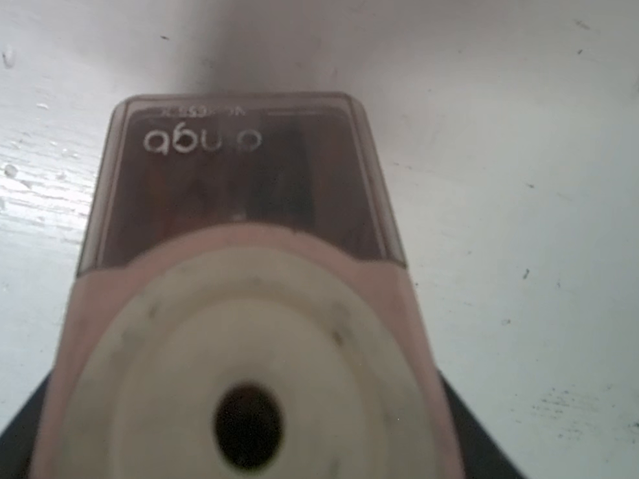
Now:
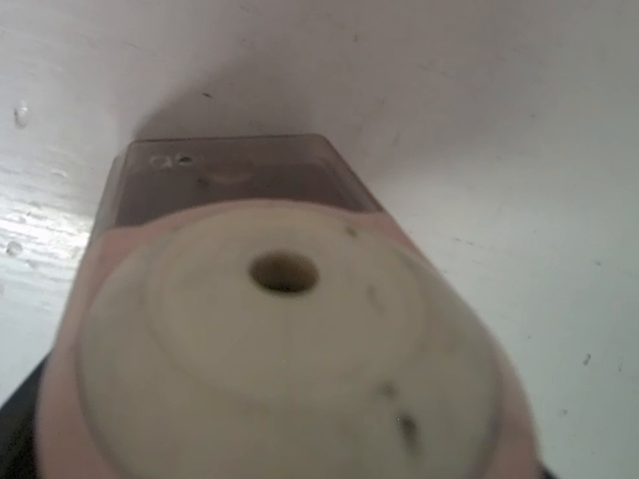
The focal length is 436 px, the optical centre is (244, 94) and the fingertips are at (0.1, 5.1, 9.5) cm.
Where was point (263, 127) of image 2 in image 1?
[216, 65]
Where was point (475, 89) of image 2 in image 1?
[404, 27]
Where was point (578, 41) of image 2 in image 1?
out of view
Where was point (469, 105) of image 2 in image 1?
[400, 42]
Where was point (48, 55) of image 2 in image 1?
[27, 5]
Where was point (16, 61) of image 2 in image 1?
[1, 11]
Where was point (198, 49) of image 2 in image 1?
out of view
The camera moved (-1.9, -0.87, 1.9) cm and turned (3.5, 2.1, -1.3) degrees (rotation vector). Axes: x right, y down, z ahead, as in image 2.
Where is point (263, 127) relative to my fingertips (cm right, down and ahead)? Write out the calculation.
Same point in image 1: (216, 65)
Lens distortion: small
With the camera's turn undone = (216, 65) rotated by (-3.5, -2.1, 1.3) degrees = (200, 91)
Shift in x = 200 - 263 = -63 px
Pixels from centre = 200 - 244 = -44 px
Depth = (focal length × move right - pixels from centre × move ahead) / shift = (436 × (-1.9) - (-44) × 1.9) / (-63) = (-828.4 - (-83.6)) / (-63) = -744.8 / (-63) = 11.8 cm
Right of the camera = (x - centre x) × depth / focal length = (263 - 244) × 11.8 / 436 = 0.5 cm
Down from the camera = (y - centre y) × depth / focal length = (127 - 94) × 11.8 / 436 = 0.9 cm
From the fingertips = (right, down, depth) - fingertips = (0.5, 0.9, 11.8) - (0.1, 5.1, 9.5) = (0.4, -4.2, 2.3) cm
Between the fingers? no
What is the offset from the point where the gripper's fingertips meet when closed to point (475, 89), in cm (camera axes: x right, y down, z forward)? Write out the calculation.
Same point in image 1: (404, 27)
Lens distortion: small
With the camera's turn undone = (404, 27) rotated by (-3.5, -2.1, 1.3) degrees = (386, 58)
Shift in x = 386 - 475 = -89 px
Pixels from centre = 386 - 244 = 142 px
Depth = (focal length × move right - pixels from centre × move ahead) / shift = (436 × (-1.9) - 142 × 1.9) / (-89) = (-828.4 - 269.8) / (-89) = -1098.2 / (-89) = 12.3 cm
Right of the camera = (x - centre x) × depth / focal length = (475 - 244) × 12.3 / 436 = 6.5 cm
Down from the camera = (y - centre y) × depth / focal length = (89 - 94) × 12.3 / 436 = -0.1 cm
From the fingertips = (right, down, depth) - fingertips = (6.5, -0.1, 12.3) - (0.1, 5.1, 9.5) = (6.4, -5.2, 2.8) cm
Between the fingers? no
